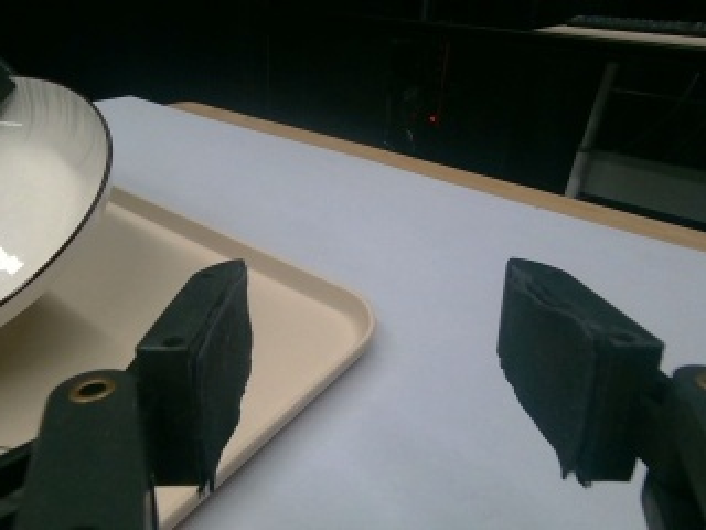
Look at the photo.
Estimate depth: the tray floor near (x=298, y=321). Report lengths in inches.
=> ~10.1 in.
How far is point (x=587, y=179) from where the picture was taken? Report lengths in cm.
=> ~158.4 cm.
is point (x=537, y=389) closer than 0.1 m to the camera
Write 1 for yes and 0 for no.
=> 1
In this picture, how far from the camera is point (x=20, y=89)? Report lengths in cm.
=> ~25.6 cm.
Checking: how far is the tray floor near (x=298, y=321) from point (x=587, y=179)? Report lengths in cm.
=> ~157.5 cm.
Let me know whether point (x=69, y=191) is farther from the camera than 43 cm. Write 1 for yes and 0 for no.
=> 0
